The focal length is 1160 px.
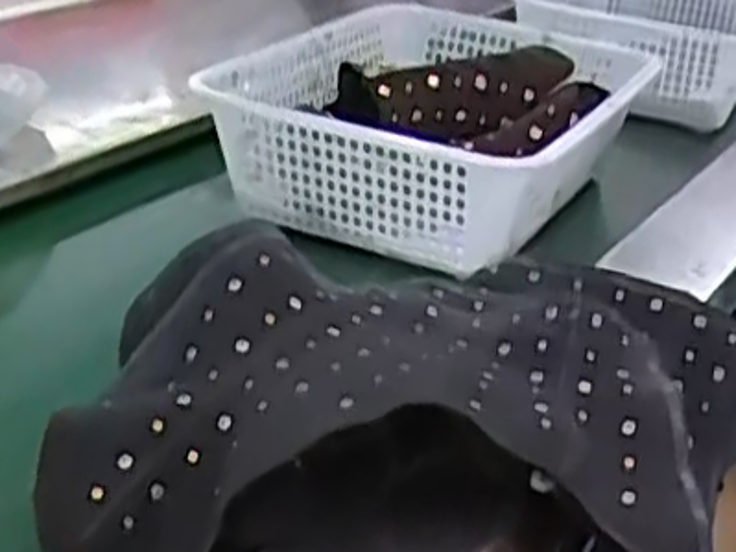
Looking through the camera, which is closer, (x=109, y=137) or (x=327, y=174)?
(x=327, y=174)

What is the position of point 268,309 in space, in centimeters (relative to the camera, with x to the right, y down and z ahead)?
(-5.4, 1.8, 62.7)

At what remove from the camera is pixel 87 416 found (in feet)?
1.88

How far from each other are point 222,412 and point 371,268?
332 mm

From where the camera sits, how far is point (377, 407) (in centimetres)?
52.8

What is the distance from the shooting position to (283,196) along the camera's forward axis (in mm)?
892

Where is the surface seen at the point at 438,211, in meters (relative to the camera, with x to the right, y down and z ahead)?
(0.050, -0.046, 0.832)

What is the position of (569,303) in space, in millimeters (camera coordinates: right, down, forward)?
(113, 16, 649)

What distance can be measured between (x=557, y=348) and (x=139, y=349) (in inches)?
9.12

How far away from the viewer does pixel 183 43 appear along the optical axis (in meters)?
1.48

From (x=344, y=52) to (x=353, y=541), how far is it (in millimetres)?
551

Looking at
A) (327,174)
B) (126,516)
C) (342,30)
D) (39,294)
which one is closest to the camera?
(126,516)

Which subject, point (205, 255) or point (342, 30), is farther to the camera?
point (342, 30)

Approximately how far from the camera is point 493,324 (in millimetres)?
665

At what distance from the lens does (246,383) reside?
1.916 ft

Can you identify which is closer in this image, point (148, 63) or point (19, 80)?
point (19, 80)

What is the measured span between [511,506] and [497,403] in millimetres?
54

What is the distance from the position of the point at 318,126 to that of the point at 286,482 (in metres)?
0.33

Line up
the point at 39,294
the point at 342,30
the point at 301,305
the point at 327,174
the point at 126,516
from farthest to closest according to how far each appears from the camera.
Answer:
the point at 342,30, the point at 39,294, the point at 327,174, the point at 301,305, the point at 126,516

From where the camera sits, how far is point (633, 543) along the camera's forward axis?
550mm

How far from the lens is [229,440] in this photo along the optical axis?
0.57 m

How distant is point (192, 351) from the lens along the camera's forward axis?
24.69 inches

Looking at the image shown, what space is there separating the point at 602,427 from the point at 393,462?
4.84 inches
